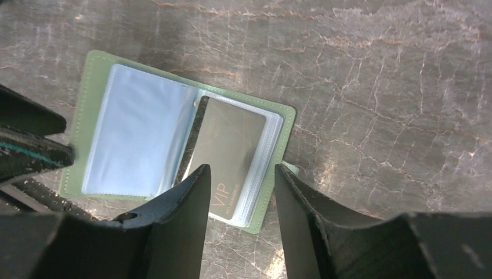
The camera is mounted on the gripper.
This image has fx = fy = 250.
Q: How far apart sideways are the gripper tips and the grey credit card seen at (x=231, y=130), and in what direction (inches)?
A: left: 0.4
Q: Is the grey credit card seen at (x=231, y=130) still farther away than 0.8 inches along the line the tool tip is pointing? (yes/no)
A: Yes
